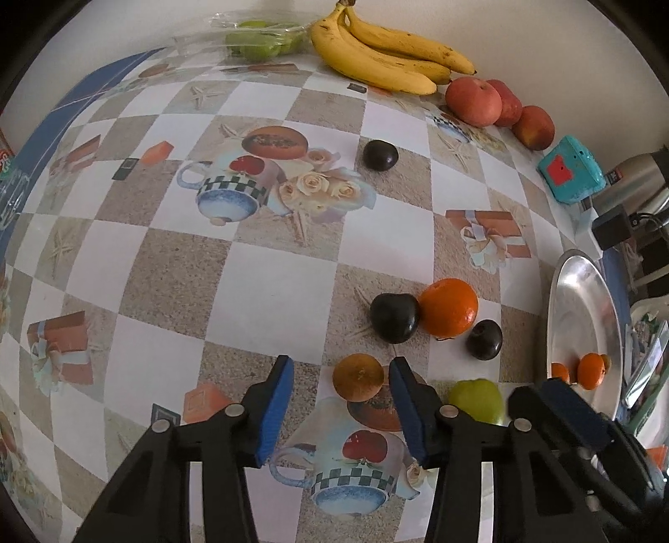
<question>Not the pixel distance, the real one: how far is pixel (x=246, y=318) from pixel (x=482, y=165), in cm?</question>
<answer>around 26.5 centimetres</answer>
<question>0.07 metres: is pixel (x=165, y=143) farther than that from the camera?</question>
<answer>yep</answer>
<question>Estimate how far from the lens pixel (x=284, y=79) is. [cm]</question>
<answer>around 19.7 centimetres</answer>
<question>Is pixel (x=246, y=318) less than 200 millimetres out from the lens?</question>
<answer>yep</answer>
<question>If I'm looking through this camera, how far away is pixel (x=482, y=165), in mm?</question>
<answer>around 217 millimetres</answer>
